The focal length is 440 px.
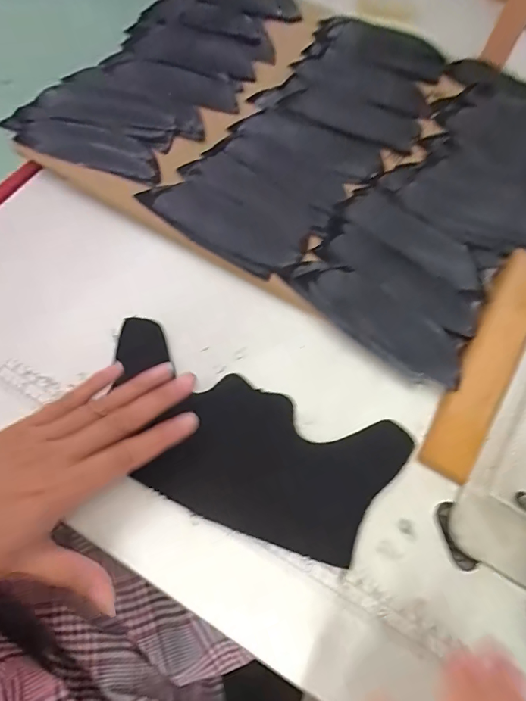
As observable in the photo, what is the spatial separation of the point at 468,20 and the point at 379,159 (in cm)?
27.0

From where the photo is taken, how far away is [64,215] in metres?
0.370

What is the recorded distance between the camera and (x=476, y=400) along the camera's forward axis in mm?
311

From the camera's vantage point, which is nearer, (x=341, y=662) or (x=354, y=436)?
(x=341, y=662)

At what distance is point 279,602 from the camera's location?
26.5 cm

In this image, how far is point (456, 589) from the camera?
27.1 centimetres

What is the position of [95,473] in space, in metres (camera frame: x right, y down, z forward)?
(-0.098, 0.072, 0.255)

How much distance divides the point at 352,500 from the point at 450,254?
0.715 ft

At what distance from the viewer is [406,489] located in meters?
0.293

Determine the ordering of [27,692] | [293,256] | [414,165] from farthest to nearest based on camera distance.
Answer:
[414,165]
[293,256]
[27,692]

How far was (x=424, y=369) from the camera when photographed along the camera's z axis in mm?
324

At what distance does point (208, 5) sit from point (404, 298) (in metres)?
0.347

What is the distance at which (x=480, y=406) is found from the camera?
0.310 metres

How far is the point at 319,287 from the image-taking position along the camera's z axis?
347 mm

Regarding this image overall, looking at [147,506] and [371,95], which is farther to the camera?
[371,95]

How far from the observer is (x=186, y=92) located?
415 mm

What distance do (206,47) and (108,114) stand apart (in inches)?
5.79

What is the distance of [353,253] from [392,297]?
49 millimetres

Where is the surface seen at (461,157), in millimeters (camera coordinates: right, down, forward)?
(185, -180, 405)

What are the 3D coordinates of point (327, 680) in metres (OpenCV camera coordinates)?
(0.036, 0.188, 0.248)

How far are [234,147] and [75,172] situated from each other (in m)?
0.142

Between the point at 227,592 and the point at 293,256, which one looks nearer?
the point at 227,592

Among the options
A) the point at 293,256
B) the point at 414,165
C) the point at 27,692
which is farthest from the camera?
the point at 414,165
